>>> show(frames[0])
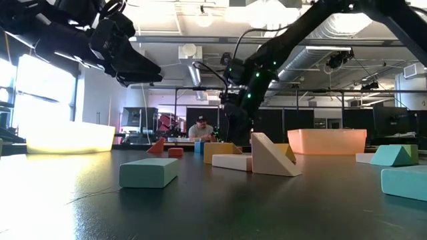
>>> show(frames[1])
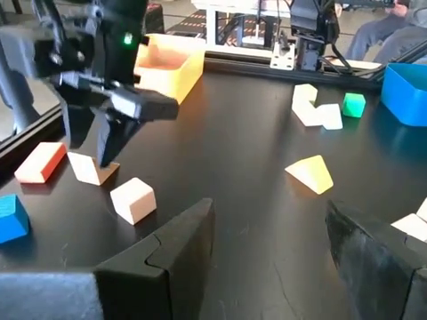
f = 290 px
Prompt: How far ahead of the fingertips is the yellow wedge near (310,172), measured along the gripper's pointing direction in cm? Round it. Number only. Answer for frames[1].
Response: 22

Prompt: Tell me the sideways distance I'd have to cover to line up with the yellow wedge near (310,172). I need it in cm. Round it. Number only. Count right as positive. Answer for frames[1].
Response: +6

